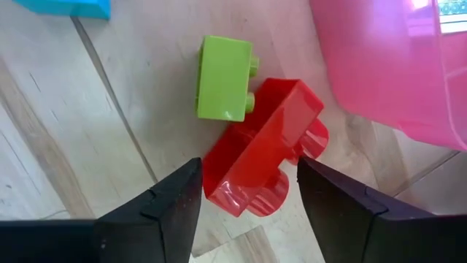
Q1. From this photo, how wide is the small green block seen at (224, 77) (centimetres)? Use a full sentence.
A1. The small green block seen at (224, 77) is roughly 2.0 centimetres across.

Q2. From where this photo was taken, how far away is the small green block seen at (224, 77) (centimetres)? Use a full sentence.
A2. The distance from the camera to the small green block seen at (224, 77) is 9.3 centimetres.

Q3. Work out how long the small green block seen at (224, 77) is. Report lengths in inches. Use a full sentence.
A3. The estimate for the length of the small green block seen at (224, 77) is 1.2 inches.

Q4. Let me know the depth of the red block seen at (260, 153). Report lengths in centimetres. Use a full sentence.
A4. The red block seen at (260, 153) appears at a camera distance of 9.8 centimetres.

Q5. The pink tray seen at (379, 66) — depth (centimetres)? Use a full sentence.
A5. Seen from the camera, the pink tray seen at (379, 66) lies at a depth of 9.4 centimetres.

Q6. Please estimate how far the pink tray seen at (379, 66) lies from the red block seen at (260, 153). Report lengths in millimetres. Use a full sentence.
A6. Between the pink tray seen at (379, 66) and the red block seen at (260, 153), the distance is 59 millimetres.

